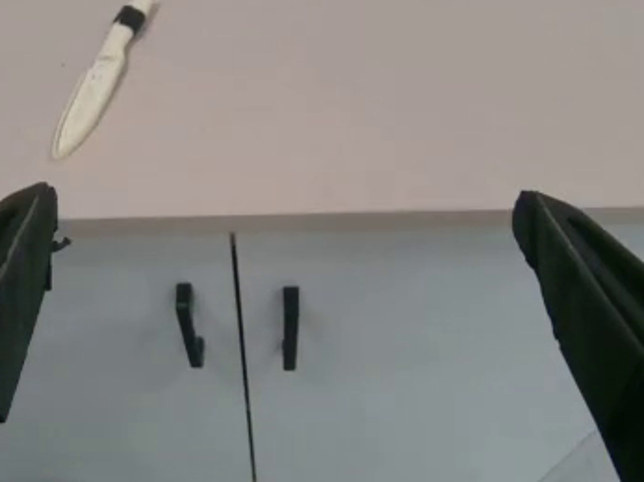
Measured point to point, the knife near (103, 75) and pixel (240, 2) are 15.9 cm apart.
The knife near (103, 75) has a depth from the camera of 45.5 cm.
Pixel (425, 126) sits 44.6 cm from the camera.
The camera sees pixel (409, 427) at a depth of 65.7 cm.
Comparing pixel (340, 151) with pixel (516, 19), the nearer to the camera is pixel (340, 151).
